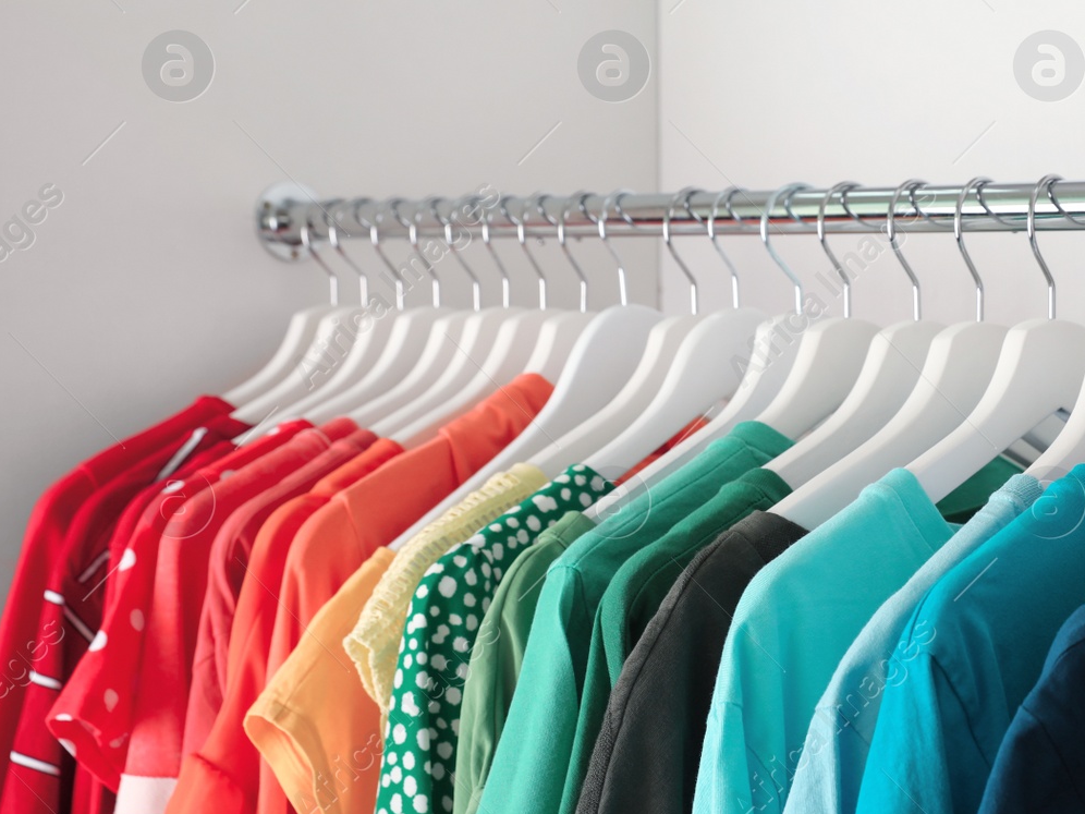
measured depth of the red shirt at (126, 618) (cm) = 119
